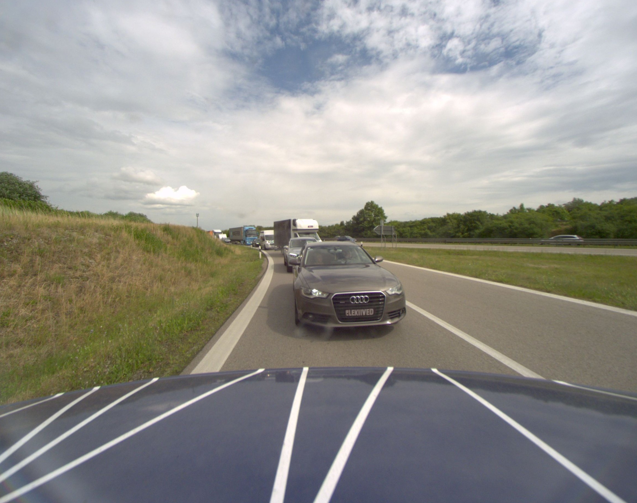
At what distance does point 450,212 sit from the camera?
61979mm

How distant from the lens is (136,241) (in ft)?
40.3

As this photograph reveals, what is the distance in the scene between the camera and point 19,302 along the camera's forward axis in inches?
199

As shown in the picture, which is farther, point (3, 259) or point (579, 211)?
point (579, 211)

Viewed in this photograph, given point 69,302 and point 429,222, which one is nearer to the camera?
point 69,302

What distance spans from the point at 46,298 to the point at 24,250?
2202mm

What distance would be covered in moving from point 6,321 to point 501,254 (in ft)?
90.7

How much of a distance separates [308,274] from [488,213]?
6422 centimetres

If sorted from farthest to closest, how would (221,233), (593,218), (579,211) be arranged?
(221,233) > (579,211) > (593,218)

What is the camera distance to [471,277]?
9.45 metres

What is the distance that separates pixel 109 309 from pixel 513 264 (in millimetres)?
19572

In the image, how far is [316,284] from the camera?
415 centimetres

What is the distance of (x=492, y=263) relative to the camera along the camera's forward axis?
17.4 m

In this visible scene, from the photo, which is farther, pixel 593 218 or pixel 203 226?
pixel 593 218

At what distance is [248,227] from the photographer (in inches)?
2021

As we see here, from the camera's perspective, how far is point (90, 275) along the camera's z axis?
7317mm

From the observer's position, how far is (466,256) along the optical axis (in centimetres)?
2127

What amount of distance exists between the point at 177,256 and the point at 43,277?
740 centimetres

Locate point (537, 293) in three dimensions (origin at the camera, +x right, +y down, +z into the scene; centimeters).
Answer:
(580, 110, 705)

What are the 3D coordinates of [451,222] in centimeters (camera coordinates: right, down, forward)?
(2889, -640, 5624)

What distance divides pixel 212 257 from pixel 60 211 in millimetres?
29634

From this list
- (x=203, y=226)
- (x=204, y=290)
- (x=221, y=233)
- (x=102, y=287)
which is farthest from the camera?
(x=221, y=233)

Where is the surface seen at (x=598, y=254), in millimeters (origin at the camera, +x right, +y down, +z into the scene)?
(21717, 174, 20717)
